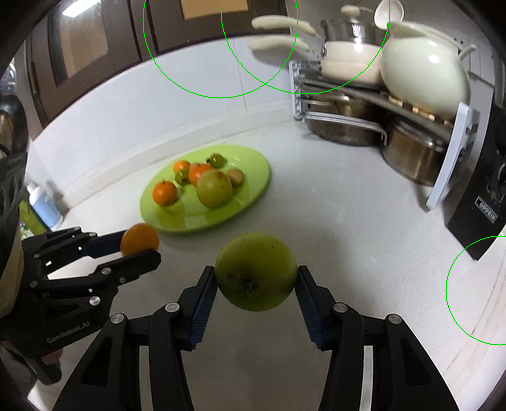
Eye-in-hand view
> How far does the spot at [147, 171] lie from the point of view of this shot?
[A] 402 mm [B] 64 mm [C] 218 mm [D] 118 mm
A
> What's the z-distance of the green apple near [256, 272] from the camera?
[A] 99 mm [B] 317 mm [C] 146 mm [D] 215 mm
A
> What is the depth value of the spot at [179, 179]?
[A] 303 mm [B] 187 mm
A
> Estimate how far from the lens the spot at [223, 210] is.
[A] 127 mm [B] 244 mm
B
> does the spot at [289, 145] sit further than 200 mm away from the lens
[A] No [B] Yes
B
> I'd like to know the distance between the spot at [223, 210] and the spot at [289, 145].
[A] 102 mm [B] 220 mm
B
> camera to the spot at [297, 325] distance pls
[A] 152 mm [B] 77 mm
A
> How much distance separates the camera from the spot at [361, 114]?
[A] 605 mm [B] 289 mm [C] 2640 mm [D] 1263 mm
B
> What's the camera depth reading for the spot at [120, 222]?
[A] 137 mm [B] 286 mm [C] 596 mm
B
